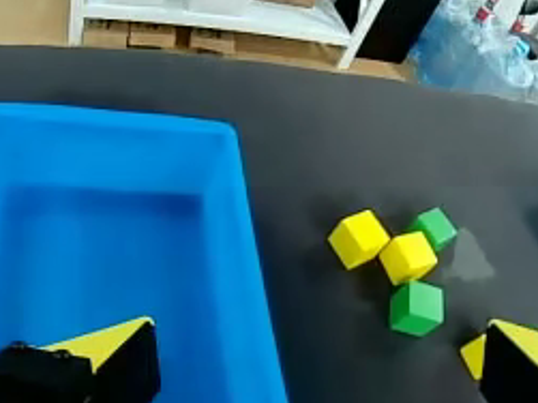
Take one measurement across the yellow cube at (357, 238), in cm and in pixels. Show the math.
True size ~ 4.1 cm
Endpoints: (336, 254), (380, 223)
Size in the image = sqrt((380 - 336)**2 + (254 - 223)**2) = 54 px
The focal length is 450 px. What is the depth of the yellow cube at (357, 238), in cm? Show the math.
Distance = focal length * true size / size in the image = 450 * 4.1 / 54 = 34.2 cm
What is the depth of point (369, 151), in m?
0.448
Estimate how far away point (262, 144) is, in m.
0.391
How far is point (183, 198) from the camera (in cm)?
32.5
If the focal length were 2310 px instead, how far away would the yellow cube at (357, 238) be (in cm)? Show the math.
Distance = focal length * true size / size in the image = 2310 * 4.1 / 54 = 175.4 cm
